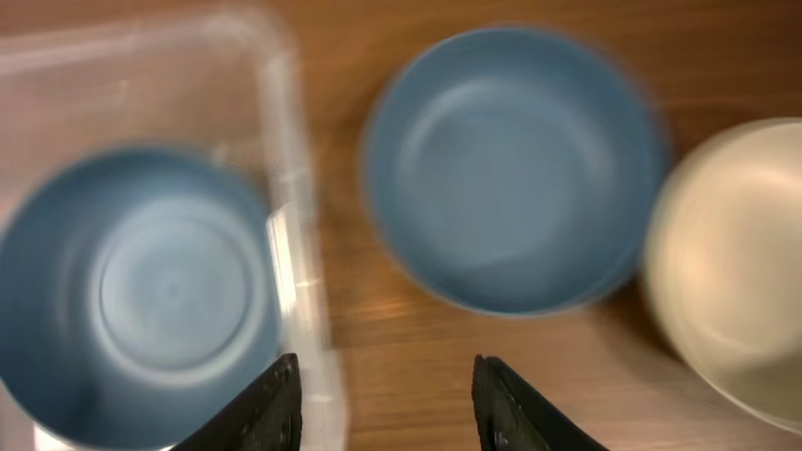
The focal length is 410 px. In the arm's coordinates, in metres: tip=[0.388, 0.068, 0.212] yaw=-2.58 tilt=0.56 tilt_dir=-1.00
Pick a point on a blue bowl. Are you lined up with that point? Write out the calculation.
Blue bowl: at (516, 149)
Going straight down, the gripper lands at: (400, 305)
Gap right in the picture: about 0.095 m
Gap up in the picture: about 0.126 m
Picture right, in the arm's axes = (cos(yaw), sin(yaw)) = (cos(-2.58), sin(-2.58)) = (-0.846, -0.533)
Picture up, in the arm's axes = (-sin(yaw), cos(yaw)) = (0.533, -0.846)
Move = gap right * picture right + gap up * picture up = 0.095 * (-0.846, -0.533) + 0.126 * (0.533, -0.846) = (-0.013, -0.157) m
Goal = tip + move = (0.388, 0.068) + (-0.013, -0.157) = (0.375, -0.089) m
Length of the move = sqrt((-0.013)^2 + (-0.157)^2) = 0.158 m
Lined up (within 0.02 m)? 0.158 >= 0.02, so no
